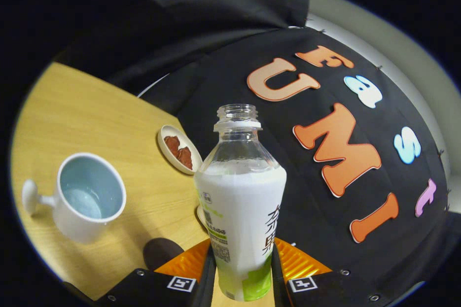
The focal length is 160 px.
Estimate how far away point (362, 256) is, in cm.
48.3
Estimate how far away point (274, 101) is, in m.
0.599
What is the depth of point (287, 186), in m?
0.563
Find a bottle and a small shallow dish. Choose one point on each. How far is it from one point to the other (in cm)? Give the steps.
Bottle: pixel (241, 206), depth ≈ 8.2 cm
Small shallow dish: pixel (178, 149), depth ≈ 55.7 cm
Offset across the image ≈ 27.0 cm
Depth offset = 55.7 − 8.2 = 47.5 cm
Distance = √(offset across the image² + depth offset²) = √(27.0² + 47.5²) = 54.6 cm
